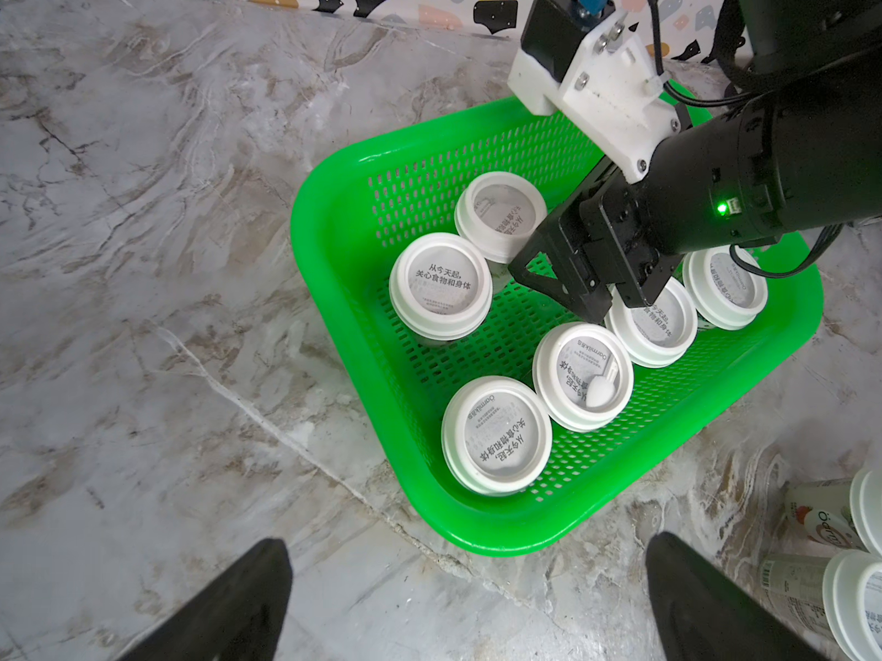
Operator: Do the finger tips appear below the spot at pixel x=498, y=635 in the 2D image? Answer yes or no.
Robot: No.
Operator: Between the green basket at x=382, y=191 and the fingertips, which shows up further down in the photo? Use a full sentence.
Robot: The fingertips are further down in the photo.
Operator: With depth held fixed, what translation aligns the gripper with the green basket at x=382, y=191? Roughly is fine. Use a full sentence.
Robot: In the wrist camera view, aligning the jaws with the green basket at x=382, y=191 takes a move of 6cm left and 6cm up.
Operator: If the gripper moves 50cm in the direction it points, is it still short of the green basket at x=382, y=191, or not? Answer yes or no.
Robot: no
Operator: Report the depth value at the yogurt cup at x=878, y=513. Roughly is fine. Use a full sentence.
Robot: The camera sees the yogurt cup at x=878, y=513 at a depth of 28cm.
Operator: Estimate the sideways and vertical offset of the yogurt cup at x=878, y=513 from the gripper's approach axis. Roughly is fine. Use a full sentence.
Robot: The sideways and vertical offset from the gripper's axis to the yogurt cup at x=878, y=513 is 31cm right and 14cm down.
